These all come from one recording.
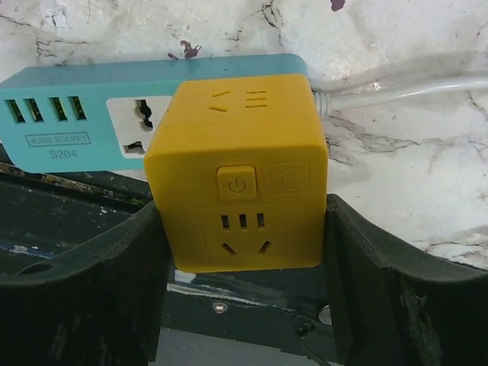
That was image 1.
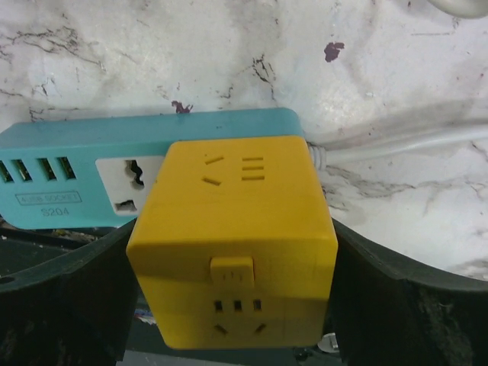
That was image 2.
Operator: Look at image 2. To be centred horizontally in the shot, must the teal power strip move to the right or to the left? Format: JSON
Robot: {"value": "right"}
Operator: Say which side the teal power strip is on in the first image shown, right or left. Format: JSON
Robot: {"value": "left"}
